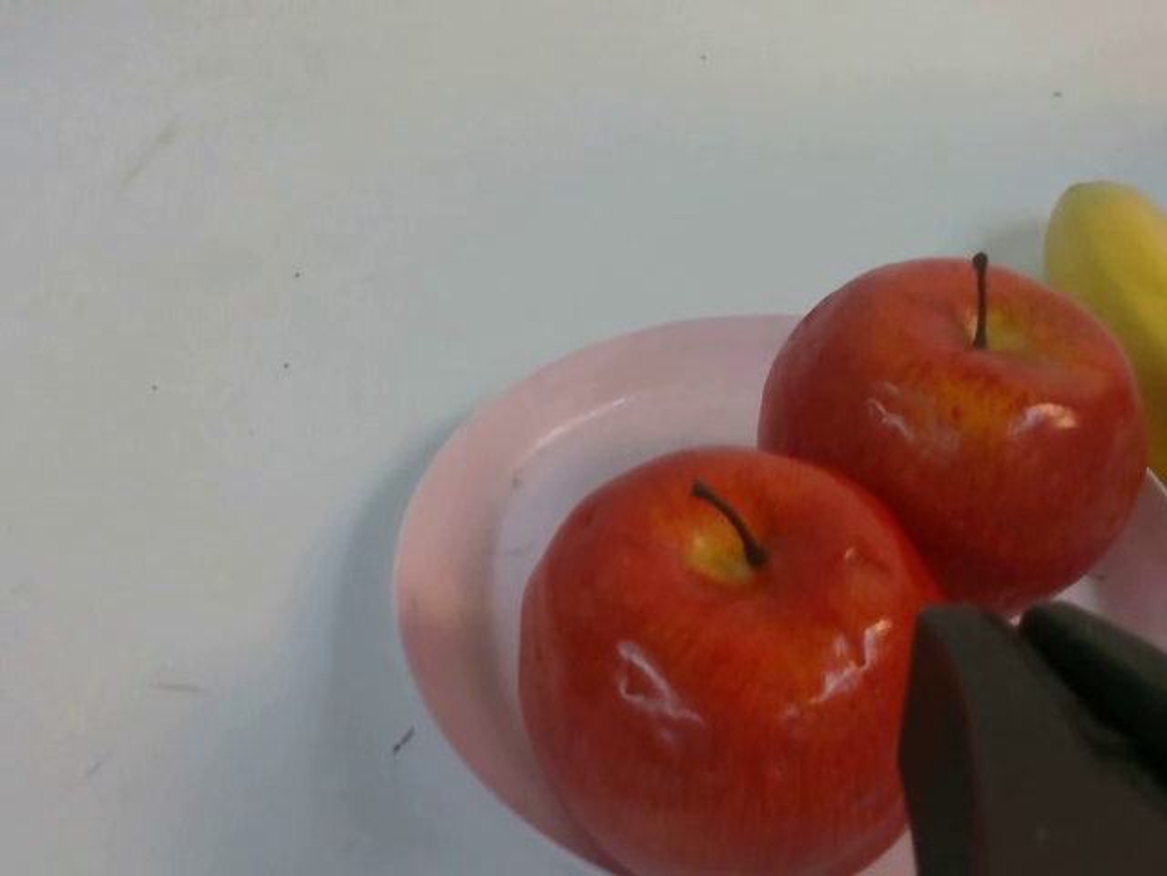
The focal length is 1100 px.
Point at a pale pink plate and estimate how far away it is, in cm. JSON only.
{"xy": [646, 393], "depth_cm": 32.1}
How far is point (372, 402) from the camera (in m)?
0.337
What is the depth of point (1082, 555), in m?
0.217
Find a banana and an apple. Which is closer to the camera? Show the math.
Banana: pixel (1107, 229), depth ~ 32.6 cm
Apple: pixel (954, 384), depth ~ 21.1 cm
Depths: 21.1 < 32.6
Closer: apple
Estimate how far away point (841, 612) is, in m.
0.175
